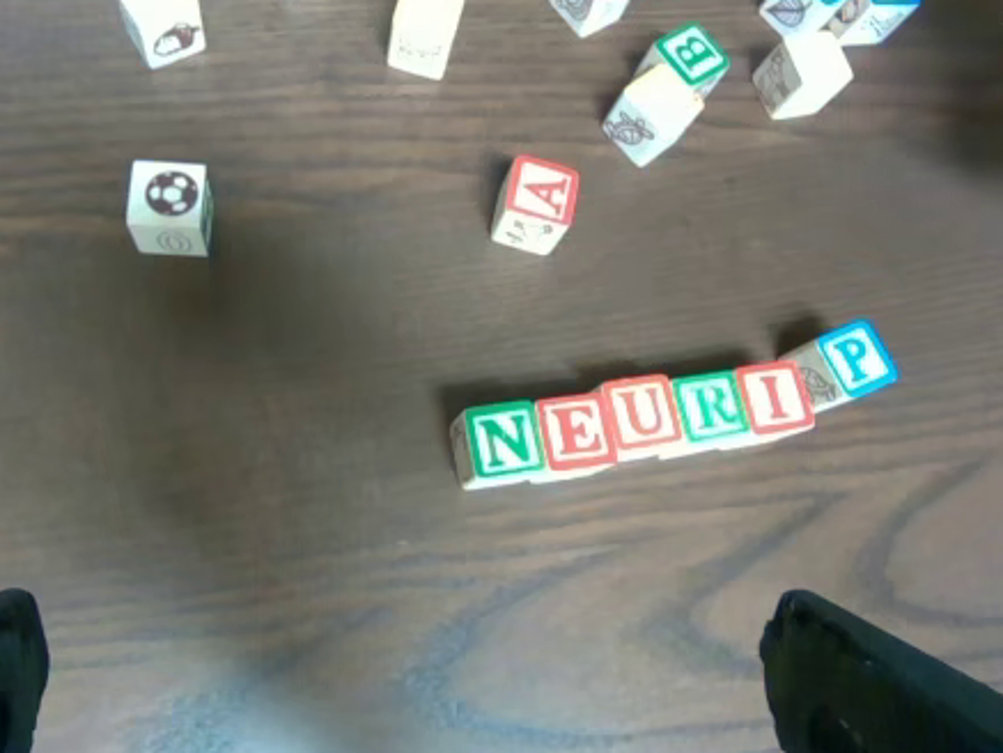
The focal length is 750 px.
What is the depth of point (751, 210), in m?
0.378
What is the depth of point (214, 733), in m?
0.280
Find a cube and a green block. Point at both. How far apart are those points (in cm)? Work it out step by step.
Cube: at (170, 198), depth ≈ 30.8 cm
Green block: at (710, 407), depth ≈ 31.1 cm
Difference across the image ≈ 24.0 cm
Depth difference = 31.1 - 30.8 = 0.3 cm
Total distance = √(difference across the image² + depth difference²) = √(24.0² + 0.3²) = 24.0 cm
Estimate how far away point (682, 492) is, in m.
0.330
